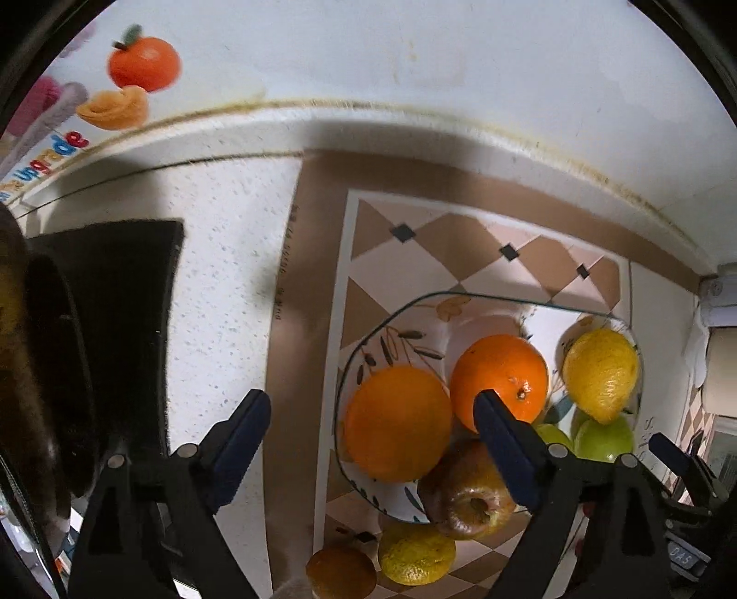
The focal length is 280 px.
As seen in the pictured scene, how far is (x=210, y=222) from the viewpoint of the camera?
18.7cm

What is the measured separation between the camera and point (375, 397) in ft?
0.427

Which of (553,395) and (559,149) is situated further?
(553,395)

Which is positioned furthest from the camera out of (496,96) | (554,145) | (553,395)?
(553,395)

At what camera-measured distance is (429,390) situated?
0.134 m

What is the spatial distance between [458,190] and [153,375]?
0.282 metres

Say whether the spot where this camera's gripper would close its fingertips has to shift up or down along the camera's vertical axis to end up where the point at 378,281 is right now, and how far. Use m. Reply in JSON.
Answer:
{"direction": "up", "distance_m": 0.056}

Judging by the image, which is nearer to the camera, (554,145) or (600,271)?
(554,145)

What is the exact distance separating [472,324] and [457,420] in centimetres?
6.2

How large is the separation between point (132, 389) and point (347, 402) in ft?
0.624

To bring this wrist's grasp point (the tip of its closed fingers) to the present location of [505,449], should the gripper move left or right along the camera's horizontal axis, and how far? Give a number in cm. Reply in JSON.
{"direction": "right", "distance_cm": 4.7}

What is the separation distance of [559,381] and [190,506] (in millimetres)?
239

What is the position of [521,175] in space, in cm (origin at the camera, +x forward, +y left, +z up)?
(18.3, -12.0, 10.9)

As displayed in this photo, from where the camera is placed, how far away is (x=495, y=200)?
196 millimetres

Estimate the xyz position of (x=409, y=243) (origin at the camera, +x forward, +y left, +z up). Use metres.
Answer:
(0.192, -0.027, 0.048)

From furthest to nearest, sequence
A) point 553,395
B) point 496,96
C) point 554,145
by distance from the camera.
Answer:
point 553,395 → point 554,145 → point 496,96

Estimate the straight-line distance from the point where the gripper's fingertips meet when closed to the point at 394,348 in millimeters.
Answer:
45

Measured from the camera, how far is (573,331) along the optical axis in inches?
6.98

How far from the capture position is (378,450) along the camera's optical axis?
0.390ft

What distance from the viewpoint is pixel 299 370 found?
0.183 m

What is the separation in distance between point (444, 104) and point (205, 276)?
8.11 inches

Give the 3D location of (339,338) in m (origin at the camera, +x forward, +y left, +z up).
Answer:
(0.186, 0.021, -0.017)

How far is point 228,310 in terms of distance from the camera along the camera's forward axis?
0.604 ft

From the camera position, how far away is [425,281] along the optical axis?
0.626 ft

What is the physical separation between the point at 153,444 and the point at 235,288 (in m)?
0.160

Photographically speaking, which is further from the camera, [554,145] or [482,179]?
[482,179]

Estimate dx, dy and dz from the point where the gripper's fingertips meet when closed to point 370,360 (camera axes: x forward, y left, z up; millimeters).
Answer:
(34, 0, 7)
